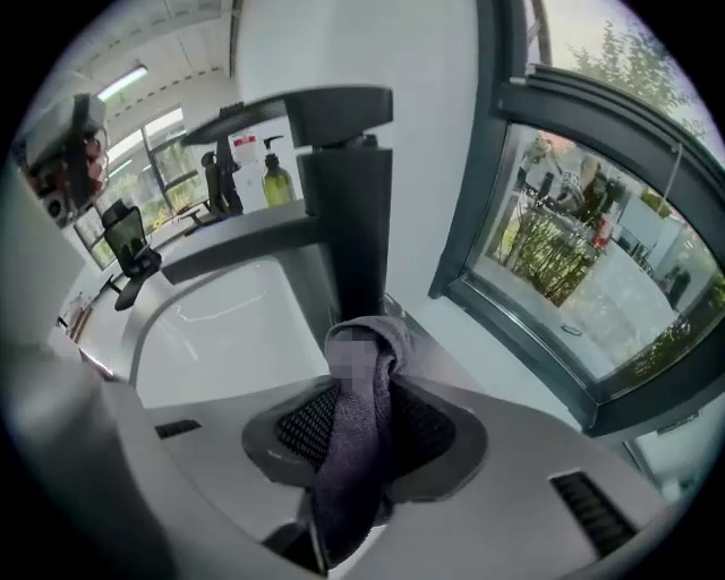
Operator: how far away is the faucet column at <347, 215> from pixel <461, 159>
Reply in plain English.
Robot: I get 364 mm.
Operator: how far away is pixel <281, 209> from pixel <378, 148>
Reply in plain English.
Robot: I get 69 mm.
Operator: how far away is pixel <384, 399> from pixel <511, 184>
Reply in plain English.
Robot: I get 669 mm.
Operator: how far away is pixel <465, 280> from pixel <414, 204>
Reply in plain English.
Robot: I get 434 mm.
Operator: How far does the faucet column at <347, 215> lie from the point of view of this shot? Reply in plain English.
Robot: Approximately 83 mm.
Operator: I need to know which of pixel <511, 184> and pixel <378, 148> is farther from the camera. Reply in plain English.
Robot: Pixel <511, 184> is the farther one.
